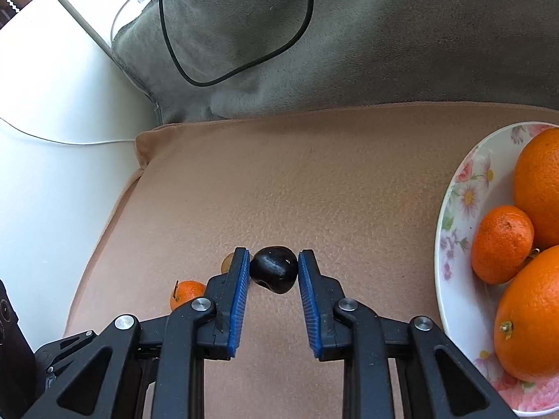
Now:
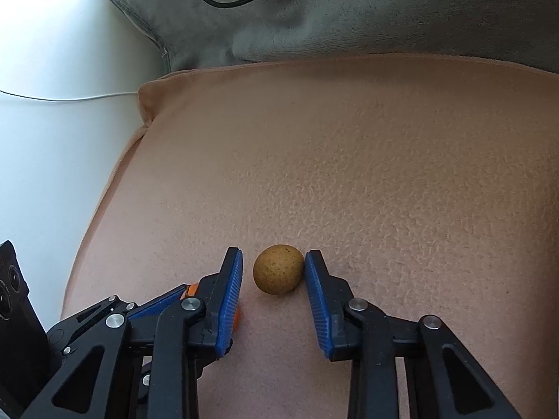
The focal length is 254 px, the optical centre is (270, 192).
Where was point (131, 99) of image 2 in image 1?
[130, 146]
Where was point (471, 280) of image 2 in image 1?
[370, 269]
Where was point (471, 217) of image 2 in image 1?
[371, 225]
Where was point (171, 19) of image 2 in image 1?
[162, 80]
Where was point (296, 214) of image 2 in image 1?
[251, 232]
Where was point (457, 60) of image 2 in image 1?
[374, 108]
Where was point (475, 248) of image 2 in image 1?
[374, 246]
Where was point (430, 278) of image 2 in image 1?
[338, 268]
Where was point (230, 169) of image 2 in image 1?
[208, 203]
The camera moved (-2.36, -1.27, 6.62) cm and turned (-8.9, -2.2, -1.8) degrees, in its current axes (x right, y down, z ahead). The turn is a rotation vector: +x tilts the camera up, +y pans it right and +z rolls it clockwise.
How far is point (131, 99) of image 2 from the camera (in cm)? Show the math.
Same point in image 1: (130, 146)
Lens distortion: too large to triangulate
Depth ≈ 30.3 cm
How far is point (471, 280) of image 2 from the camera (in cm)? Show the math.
Same point in image 1: (370, 269)
Lens distortion: too large to triangulate
Depth ≈ 8.3 cm
